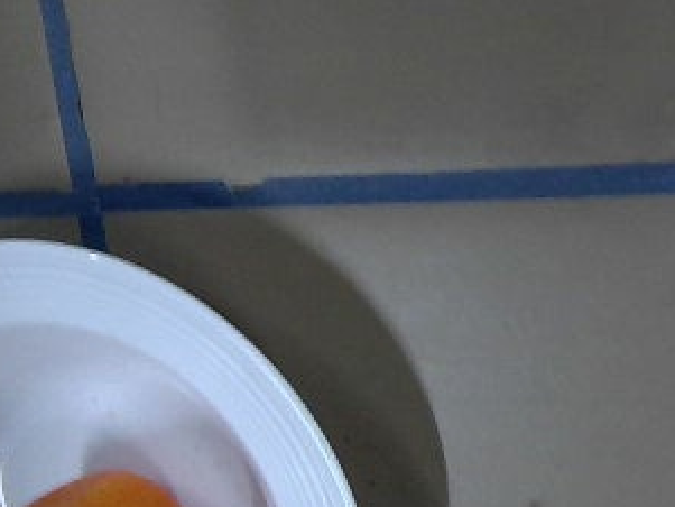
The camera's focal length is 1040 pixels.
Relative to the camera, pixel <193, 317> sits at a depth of thirty-four centimetres.
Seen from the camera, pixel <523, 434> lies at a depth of thirty-four centimetres.
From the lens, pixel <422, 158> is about thirty-three centimetres away.
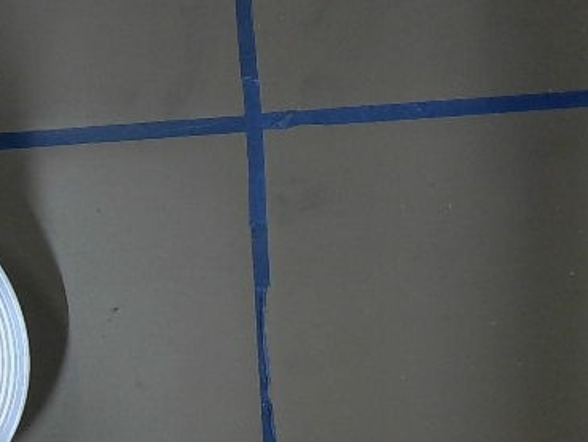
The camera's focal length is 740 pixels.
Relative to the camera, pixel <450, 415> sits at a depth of forty-nine centimetres.
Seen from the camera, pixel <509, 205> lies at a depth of forty-seven centimetres.
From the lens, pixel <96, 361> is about forty-six centimetres away.
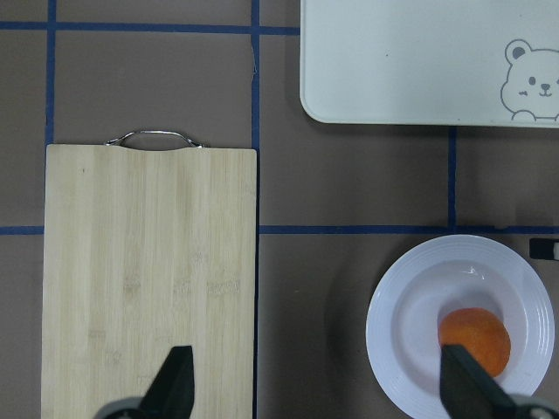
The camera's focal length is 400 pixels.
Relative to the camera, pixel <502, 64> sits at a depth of fifty centimetres.
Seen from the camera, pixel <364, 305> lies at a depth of forty-nine centimetres.
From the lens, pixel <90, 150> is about forty-seven centimetres away.
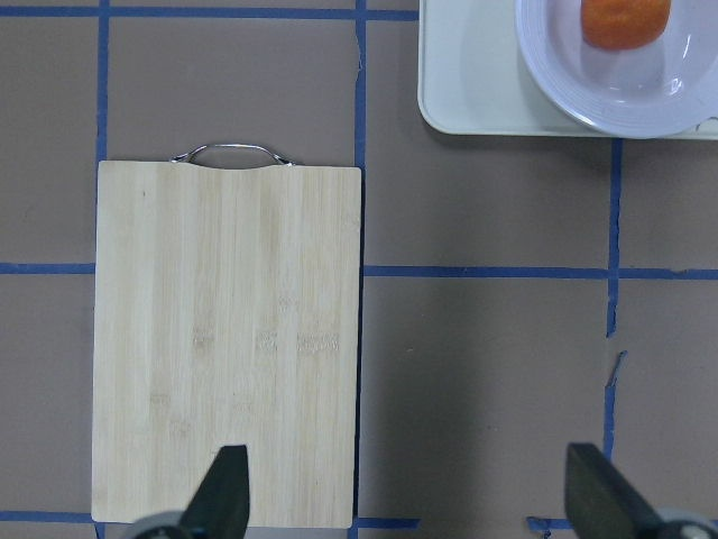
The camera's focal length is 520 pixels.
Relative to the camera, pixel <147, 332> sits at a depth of forty-eight centimetres.
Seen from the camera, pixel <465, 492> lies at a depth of forty-nine centimetres.
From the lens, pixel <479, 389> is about forty-nine centimetres away.
